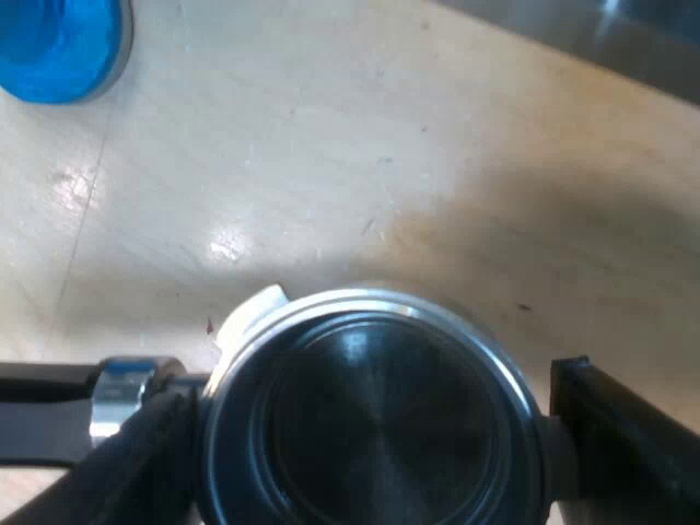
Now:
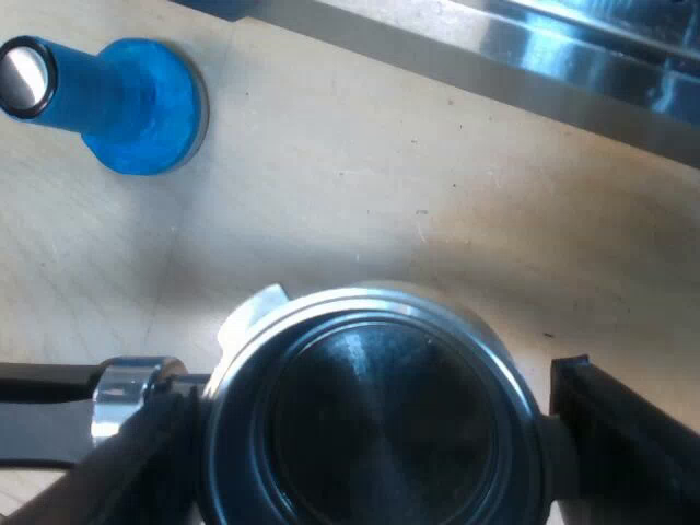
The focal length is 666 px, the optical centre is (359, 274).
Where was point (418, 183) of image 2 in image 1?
[384, 124]
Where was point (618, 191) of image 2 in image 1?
[618, 141]
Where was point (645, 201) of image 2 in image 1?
[649, 154]
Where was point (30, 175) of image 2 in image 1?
out of view
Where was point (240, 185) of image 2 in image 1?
[171, 120]
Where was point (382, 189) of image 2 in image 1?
[341, 130]
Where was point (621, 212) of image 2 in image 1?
[620, 166]
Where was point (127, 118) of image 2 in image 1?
[26, 31]
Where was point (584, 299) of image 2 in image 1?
[572, 266]
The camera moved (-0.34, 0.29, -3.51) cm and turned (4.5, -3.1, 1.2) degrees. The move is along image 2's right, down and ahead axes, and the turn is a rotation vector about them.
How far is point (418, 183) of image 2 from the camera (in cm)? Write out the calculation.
Match in image 1: (384, 124)
Lens distortion: small
With the camera's turn undone = (384, 124) rotated by (-4.5, 3.1, -1.2) degrees = (417, 177)
Shift in y = 177 − 183 = -6 px, too small to triangulate
Estimated depth ≈ 23.9 cm
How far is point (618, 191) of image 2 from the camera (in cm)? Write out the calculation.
Match in image 1: (618, 141)
Lens distortion: small
With the camera's turn undone = (618, 141) rotated by (-4.5, 3.1, -1.2) degrees = (654, 186)
Shift in x = 654 − 618 = 36 px
Pixels from centre = 654 − 359 = 295 px
Depth = (focal length × move right − pixels from centre × move ahead) ÷ shift = (666 × (-0.34) − 295 × (-3.51)) ÷ 36 = (-226.44 − (-1035.45)) ÷ 36 = 809.01 ÷ 36 = 22.5 cm
